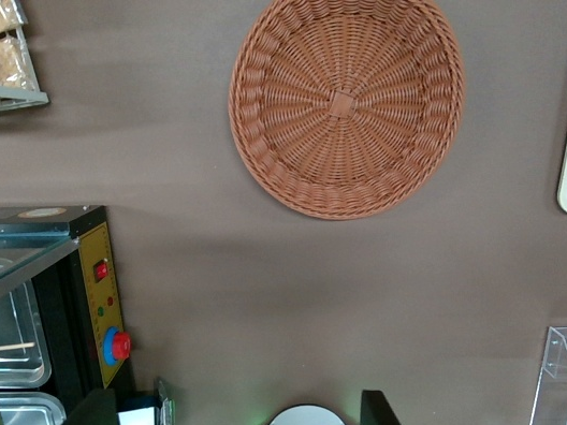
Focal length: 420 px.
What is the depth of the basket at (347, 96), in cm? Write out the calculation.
Real span ≈ 29.1 cm
Opposite edges: (229, 110), (461, 110)
Span in the image = 461 - 229 = 232 px
Distance from the camera = focal length · real span / span in the image = 420 · 29.1 / 232 = 52.7 cm
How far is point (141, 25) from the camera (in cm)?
54.8
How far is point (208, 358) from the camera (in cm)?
70.9
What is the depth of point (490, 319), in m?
0.672
